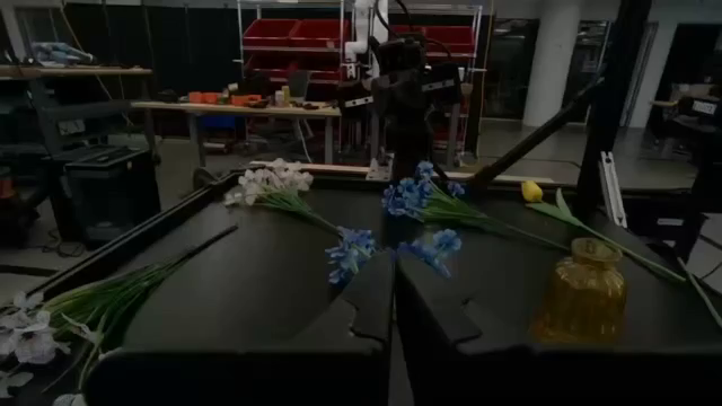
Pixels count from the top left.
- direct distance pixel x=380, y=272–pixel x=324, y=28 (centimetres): 469
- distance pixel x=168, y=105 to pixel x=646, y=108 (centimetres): 620
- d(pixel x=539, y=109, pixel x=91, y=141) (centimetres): 596
